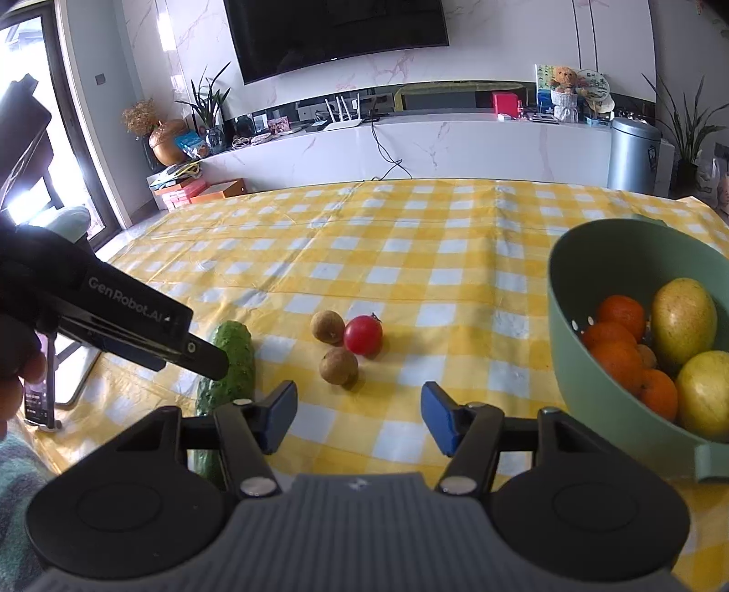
est. distance the longans at (338, 365) to the bowl at (592, 391) (cm) ... 15.7
direct distance pixel (438, 566)–pixel (151, 195) (cm) ... 308.9
the longans at (338, 365) minus pixel (613, 405) depth (cm) ... 11.5
